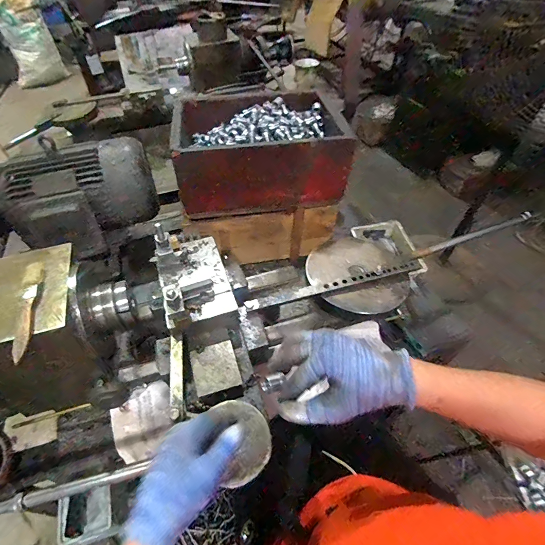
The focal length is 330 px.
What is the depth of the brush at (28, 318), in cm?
41.4
